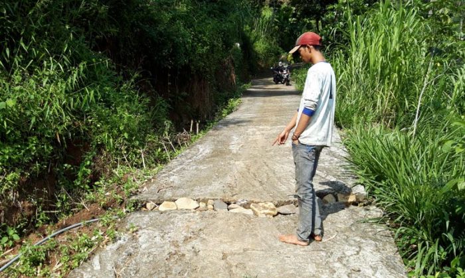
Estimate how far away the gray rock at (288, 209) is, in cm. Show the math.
Edge pixels: (277, 211), (297, 208)
Physical size ≈ 17.9 cm
Apparent size = √((297 - 277)² + (211 - 208)²) = 20 px
Focal length ≈ 390 px
Distance = focal length · physical size / apparent size = 390 · 17.9 / 20 = 349.0 cm
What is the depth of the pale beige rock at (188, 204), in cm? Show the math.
Edge pixels: (174, 203), (199, 204)
Physical size ≈ 23.0 cm
Apparent size = √((199 - 174)² + (204 - 203)²) = 25 px
Distance = focal length · physical size / apparent size = 390 · 23.0 / 25 = 358.8 cm
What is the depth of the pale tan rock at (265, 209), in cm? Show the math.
Edge pixels: (250, 208), (277, 208)
Physical size ≈ 24.5 cm
Apparent size = 277 - 250 = 27 px
Distance = focal length · physical size / apparent size = 390 · 24.5 / 27 = 353.9 cm
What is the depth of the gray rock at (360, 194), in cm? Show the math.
Edge pixels: (359, 184), (359, 202)
Physical size ≈ 17.3 cm
Apparent size = 202 - 184 = 18 px
Distance = focal length · physical size / apparent size = 390 · 17.3 / 18 = 374.8 cm
